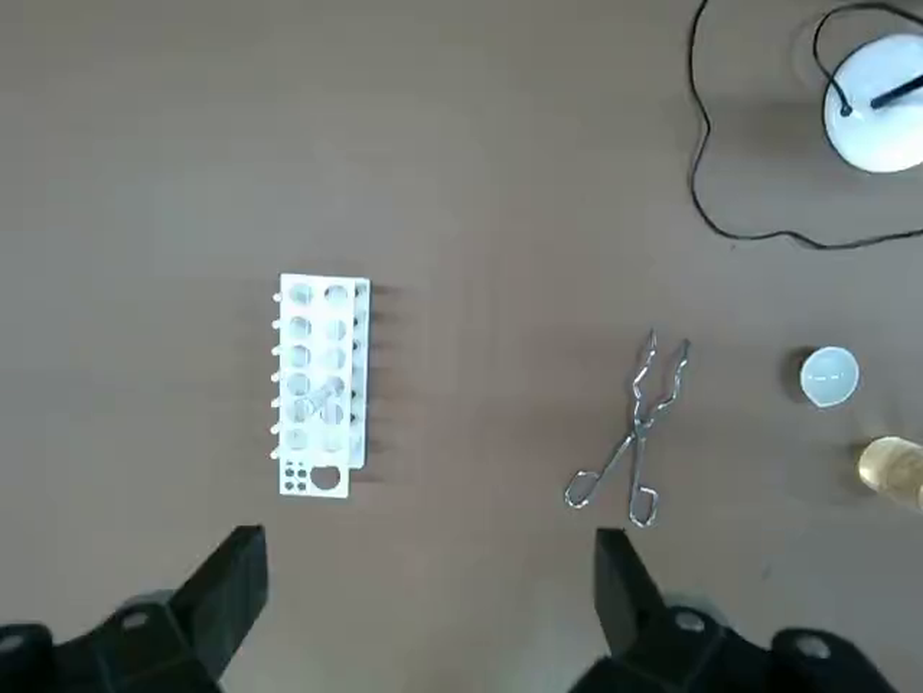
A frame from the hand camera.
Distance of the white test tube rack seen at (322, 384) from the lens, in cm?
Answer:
54.9
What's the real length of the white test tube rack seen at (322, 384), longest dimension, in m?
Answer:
0.220
